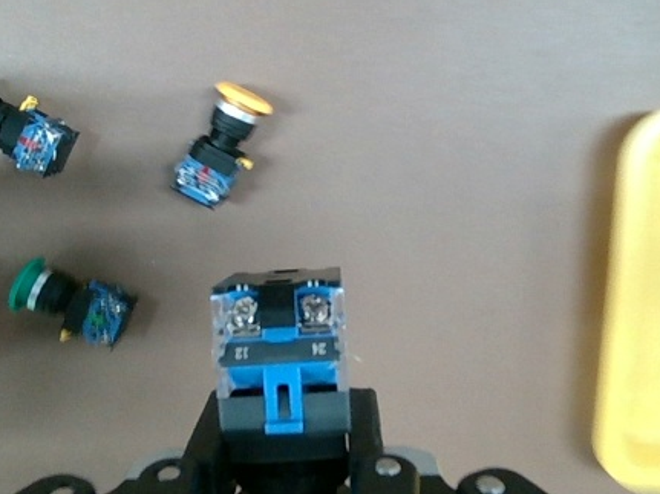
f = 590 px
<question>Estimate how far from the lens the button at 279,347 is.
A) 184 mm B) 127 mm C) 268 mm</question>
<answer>B</answer>
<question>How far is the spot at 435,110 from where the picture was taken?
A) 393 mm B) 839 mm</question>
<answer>A</answer>
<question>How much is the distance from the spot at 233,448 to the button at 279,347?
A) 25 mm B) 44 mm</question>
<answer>A</answer>
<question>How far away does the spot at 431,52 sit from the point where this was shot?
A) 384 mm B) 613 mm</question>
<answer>A</answer>
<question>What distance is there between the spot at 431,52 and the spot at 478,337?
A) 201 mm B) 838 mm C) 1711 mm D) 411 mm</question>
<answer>A</answer>
